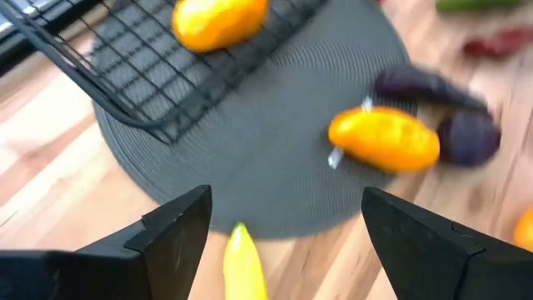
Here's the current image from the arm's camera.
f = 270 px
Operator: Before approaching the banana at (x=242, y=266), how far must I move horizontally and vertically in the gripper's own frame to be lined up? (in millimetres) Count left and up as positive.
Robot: 31, -107
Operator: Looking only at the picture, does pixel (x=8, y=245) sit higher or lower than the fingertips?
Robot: lower
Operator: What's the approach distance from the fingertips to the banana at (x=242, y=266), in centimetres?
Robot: 7.9
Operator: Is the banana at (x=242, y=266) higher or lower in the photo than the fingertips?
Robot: lower
